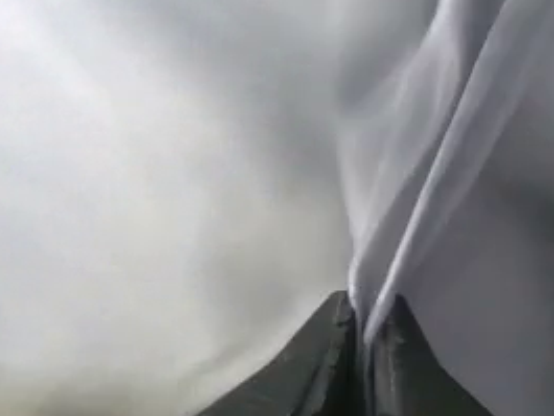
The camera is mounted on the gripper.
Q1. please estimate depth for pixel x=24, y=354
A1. 36.8 cm

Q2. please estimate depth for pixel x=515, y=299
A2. 23.1 cm

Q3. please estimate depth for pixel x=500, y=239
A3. 23.6 cm

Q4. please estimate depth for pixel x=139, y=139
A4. 32.6 cm

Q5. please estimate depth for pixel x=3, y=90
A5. 35.7 cm

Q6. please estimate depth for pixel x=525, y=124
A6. 23.5 cm

